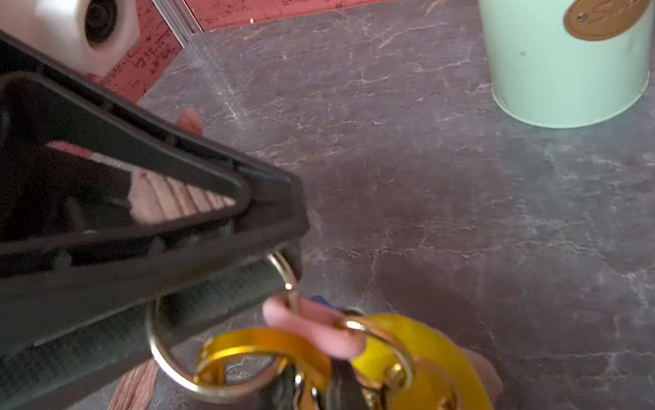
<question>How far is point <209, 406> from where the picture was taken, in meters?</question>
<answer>0.294 m</answer>
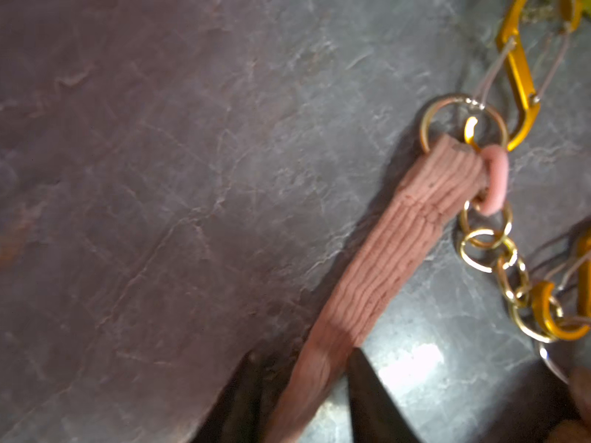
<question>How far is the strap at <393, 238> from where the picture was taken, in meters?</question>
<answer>0.090 m</answer>
